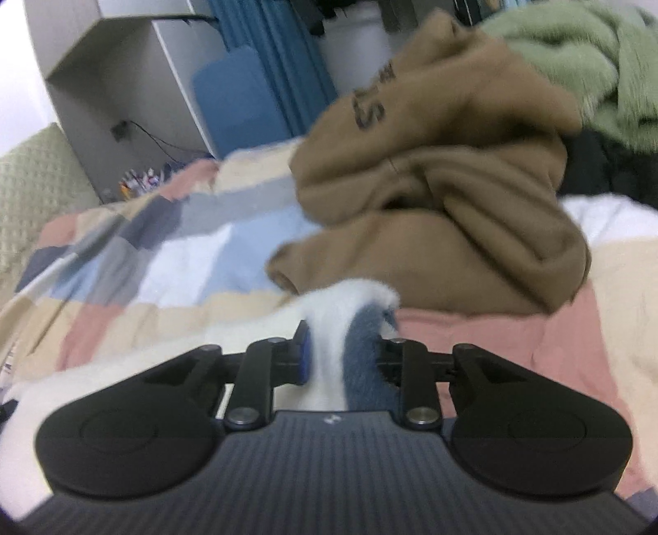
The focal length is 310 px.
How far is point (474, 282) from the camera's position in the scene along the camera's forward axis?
213 mm

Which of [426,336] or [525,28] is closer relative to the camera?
[426,336]

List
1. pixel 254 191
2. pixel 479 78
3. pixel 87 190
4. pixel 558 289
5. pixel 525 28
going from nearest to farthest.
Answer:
pixel 558 289 < pixel 479 78 < pixel 525 28 < pixel 254 191 < pixel 87 190

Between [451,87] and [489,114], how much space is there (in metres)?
0.047

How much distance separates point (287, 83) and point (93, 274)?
5.789ft

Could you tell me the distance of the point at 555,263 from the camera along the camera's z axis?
0.173 metres

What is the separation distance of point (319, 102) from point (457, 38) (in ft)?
5.864

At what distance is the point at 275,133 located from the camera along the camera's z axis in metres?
1.268

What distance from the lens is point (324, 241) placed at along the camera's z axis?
0.277m

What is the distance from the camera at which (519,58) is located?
22.1cm

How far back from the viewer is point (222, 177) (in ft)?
2.168

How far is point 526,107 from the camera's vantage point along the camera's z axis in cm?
22.2

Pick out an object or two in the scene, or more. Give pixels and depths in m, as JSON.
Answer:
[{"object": "brown hoodie", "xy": [445, 206], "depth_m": 0.263}]

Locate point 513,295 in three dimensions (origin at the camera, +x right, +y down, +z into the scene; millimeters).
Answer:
(138, 22, 198)

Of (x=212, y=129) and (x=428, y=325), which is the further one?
(x=212, y=129)

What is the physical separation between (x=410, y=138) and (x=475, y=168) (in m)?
0.090

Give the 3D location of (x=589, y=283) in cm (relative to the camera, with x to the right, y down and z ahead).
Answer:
(20.3, 1.6, 17.3)

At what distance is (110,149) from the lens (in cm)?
116.0
